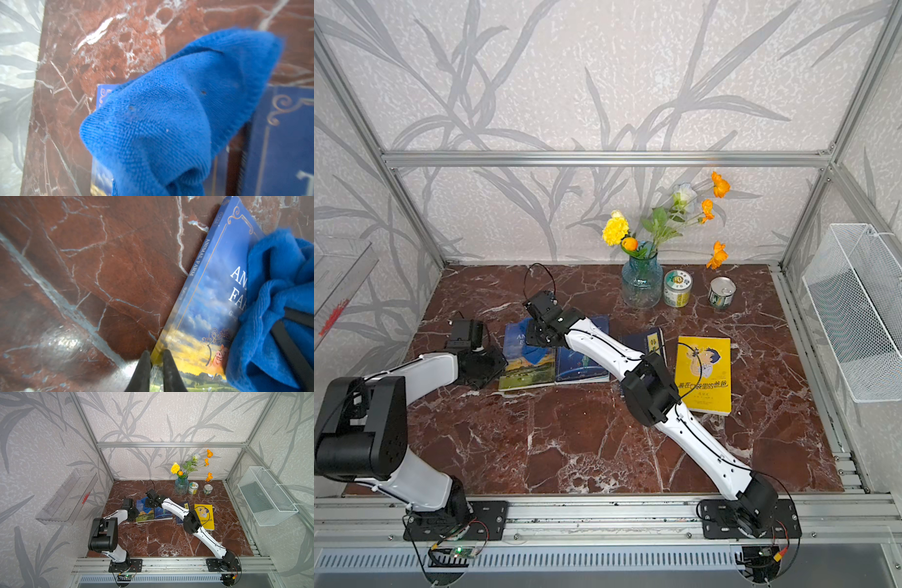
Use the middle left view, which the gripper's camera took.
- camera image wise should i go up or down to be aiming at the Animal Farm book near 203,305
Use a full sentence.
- Judging by the wrist camera, the tool tip reaches alignment with the Animal Farm book near 203,305 by moving up.
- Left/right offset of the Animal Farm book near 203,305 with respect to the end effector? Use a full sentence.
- Centering the tool tip on the Animal Farm book near 203,305 calls for a sideways translation of 45 millimeters right.
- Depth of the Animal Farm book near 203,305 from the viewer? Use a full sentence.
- The scene depth at the Animal Farm book near 203,305 is 104 millimeters.
